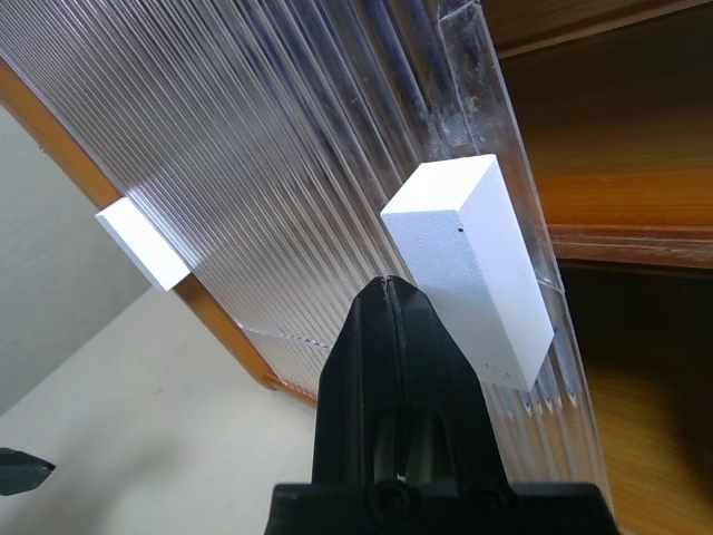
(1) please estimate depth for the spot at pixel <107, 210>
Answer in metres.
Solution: Approx. 0.203 metres
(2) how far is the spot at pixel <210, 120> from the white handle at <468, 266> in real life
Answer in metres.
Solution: Approx. 0.101 metres
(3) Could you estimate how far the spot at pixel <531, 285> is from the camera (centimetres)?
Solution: Approx. 9.5 centimetres
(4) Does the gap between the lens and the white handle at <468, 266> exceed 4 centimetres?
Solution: Yes
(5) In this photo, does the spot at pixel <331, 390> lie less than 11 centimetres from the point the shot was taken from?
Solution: Yes
